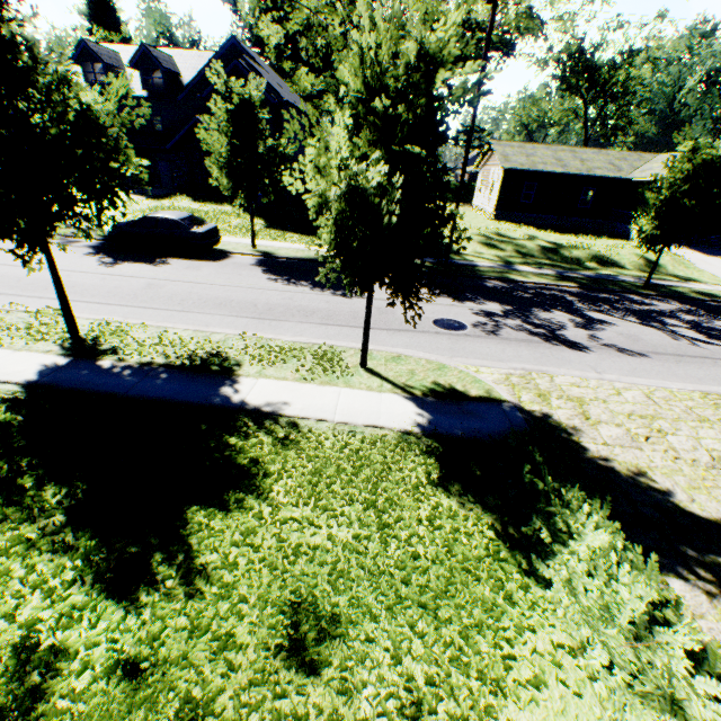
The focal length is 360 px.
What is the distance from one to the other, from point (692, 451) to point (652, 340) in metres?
6.29

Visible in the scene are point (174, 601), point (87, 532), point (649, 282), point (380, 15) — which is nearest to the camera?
point (174, 601)

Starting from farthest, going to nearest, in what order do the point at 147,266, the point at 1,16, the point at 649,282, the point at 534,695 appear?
the point at 649,282, the point at 147,266, the point at 1,16, the point at 534,695

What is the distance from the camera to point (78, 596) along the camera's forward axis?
3463 millimetres

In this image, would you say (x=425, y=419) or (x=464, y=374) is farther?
(x=464, y=374)

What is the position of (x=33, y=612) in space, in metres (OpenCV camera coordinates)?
(-2.97, 2.28, 3.27)

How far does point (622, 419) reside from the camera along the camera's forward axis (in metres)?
7.40

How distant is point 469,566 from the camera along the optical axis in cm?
416

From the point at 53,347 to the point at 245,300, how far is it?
5.24m

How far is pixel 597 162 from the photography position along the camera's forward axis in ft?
103

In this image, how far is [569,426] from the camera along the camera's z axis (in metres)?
7.08

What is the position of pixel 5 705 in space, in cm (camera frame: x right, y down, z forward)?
(-256, 249, 260)

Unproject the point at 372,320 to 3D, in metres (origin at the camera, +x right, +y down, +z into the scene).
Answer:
(0.37, -1.25, 11.30)

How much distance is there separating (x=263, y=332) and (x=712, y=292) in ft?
71.0

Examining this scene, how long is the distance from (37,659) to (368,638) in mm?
2692

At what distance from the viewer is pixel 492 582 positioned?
12.8ft

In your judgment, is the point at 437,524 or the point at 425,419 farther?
the point at 425,419

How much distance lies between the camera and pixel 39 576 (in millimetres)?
3607

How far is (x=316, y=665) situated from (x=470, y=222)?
31677mm

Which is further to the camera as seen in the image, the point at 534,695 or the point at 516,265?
the point at 516,265

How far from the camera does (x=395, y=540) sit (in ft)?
14.2

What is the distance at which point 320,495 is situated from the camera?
4.95 metres

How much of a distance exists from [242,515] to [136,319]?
7.96 metres
